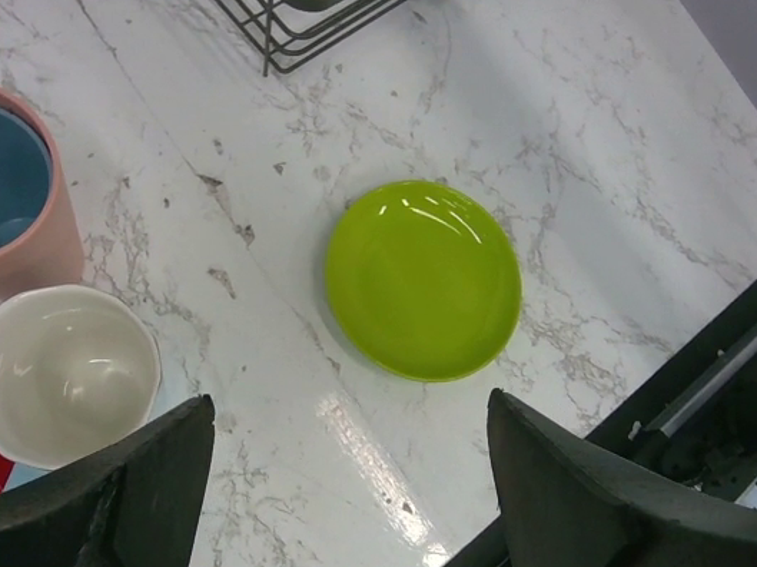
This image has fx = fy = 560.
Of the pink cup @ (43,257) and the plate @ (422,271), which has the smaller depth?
the pink cup
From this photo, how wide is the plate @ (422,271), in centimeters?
14.8 centimeters
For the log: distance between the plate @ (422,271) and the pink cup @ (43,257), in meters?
0.251 meters
